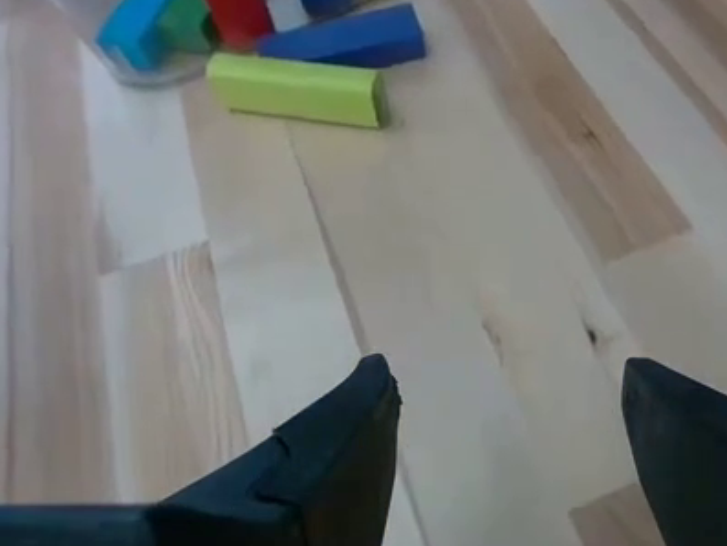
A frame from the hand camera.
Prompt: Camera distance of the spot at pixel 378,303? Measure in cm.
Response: Depth: 22.0 cm.

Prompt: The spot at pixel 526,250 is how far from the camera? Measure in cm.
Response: Maybe 22.0 cm.

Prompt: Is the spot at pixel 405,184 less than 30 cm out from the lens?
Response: yes

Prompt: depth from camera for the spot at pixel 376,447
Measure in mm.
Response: Approximately 85 mm.

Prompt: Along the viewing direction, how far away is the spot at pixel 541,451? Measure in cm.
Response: The camera is 18.0 cm from the spot at pixel 541,451.

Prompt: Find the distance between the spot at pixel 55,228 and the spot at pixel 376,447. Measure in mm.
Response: The distance is about 229 mm.

